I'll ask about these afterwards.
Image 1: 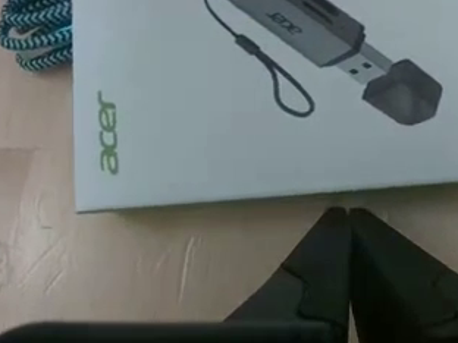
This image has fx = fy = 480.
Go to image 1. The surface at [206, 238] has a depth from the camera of five inches.
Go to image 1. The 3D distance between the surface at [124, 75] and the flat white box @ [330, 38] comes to two inches.
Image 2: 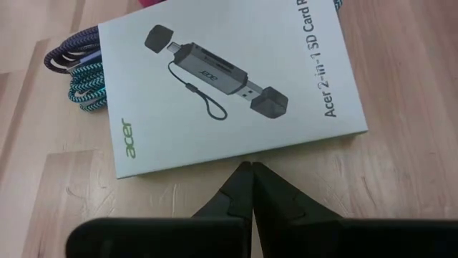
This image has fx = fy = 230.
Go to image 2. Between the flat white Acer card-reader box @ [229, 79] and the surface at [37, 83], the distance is six inches.
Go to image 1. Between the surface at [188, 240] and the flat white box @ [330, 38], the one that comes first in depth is the flat white box @ [330, 38].
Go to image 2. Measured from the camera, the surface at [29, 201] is six inches away.
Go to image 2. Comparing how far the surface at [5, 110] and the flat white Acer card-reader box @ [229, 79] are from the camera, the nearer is the flat white Acer card-reader box @ [229, 79].
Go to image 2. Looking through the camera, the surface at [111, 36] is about five inches away.
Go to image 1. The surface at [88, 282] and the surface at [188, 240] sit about one inch from each other.
